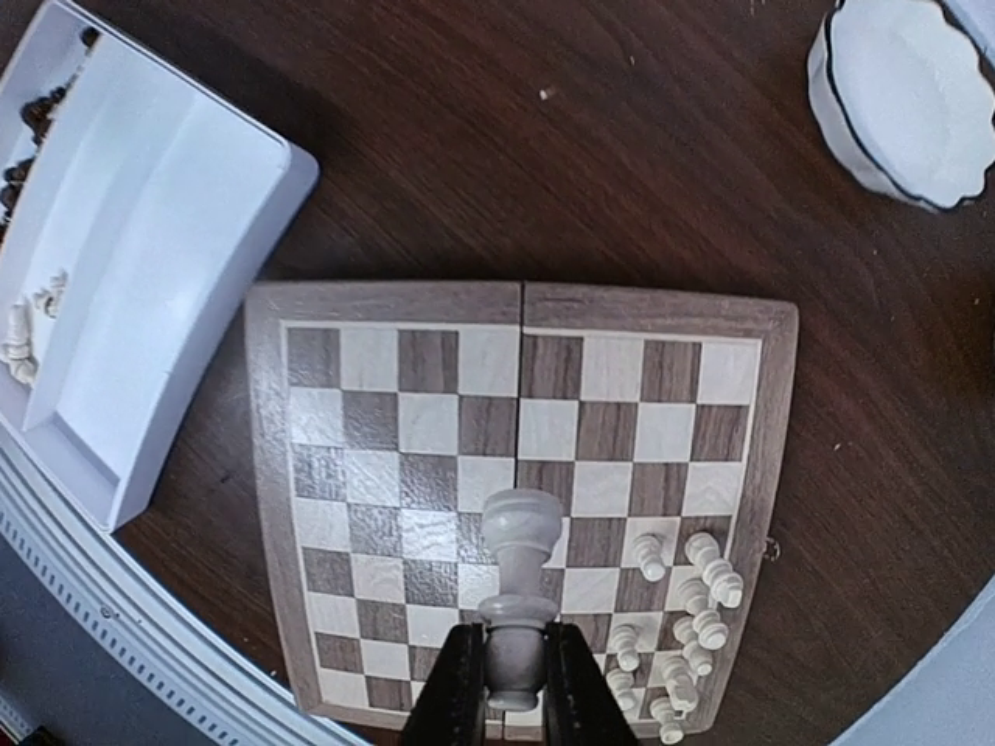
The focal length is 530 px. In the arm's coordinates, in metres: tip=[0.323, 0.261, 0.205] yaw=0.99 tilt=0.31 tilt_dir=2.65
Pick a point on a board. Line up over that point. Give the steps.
Board: at (409, 400)
Going straight down, the gripper lands at: (521, 444)
Offset right in the image ~ -0.054 m
Offset up in the image ~ 0.023 m
Image right, in the arm's axes = (cos(yaw), sin(yaw)) = (cos(0.99), sin(0.99)) = (0.549, 0.836)
Image up, in the arm's axes = (-sin(yaw), cos(yaw)) = (-0.836, 0.549)
Move = offset right * image right + offset up * image up = -0.054 * (0.549, 0.836) + 0.023 * (-0.836, 0.549) = (-0.049, -0.033) m
New position = tip + move = (0.323, 0.261) + (-0.049, -0.033) = (0.274, 0.228) m
Distance to move = sqrt((-0.049)**2 + (-0.033)**2) = 0.059 m
Lined up to begin with (within 0.02 m)? 0.059 >= 0.02, so no
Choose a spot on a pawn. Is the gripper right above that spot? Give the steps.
Pawn: at (658, 714)
Going straight down, the gripper lands at: (521, 444)
Offset right in the image ~ 0.085 m
Offset up in the image ~ -0.182 m
Image right, in the arm's axes = (cos(yaw), sin(yaw)) = (cos(0.99), sin(0.99)) = (0.549, 0.836)
Image up, in the arm's axes = (-sin(yaw), cos(yaw)) = (-0.836, 0.549)
Move = offset right * image right + offset up * image up = 0.085 * (0.549, 0.836) + (-0.182) * (-0.836, 0.549) = (0.199, -0.029) m
New position = tip + move = (0.323, 0.261) + (0.199, -0.029) = (0.522, 0.232) m
Distance to move = sqrt(0.199**2 + (-0.029)**2) = 0.201 m
Lined up (within 0.02 m)? 0.201 >= 0.02, so no
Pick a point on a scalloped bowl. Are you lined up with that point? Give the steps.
Scalloped bowl: at (899, 92)
Going straight down, the gripper lands at: (521, 444)
Offset right in the image ~ 0.238 m
Offset up in the image ~ 0.205 m
Image right, in the arm's axes = (cos(yaw), sin(yaw)) = (cos(0.99), sin(0.99)) = (0.549, 0.836)
Image up, in the arm's axes = (-sin(yaw), cos(yaw)) = (-0.836, 0.549)
Move = offset right * image right + offset up * image up = 0.238 * (0.549, 0.836) + 0.205 * (-0.836, 0.549) = (-0.041, 0.312) m
New position = tip + move = (0.323, 0.261) + (-0.041, 0.312) = (0.282, 0.573) m
Distance to move = sqrt((-0.041)**2 + 0.312**2) = 0.315 m
Lined up (within 0.02 m)? 0.315 >= 0.02, so no
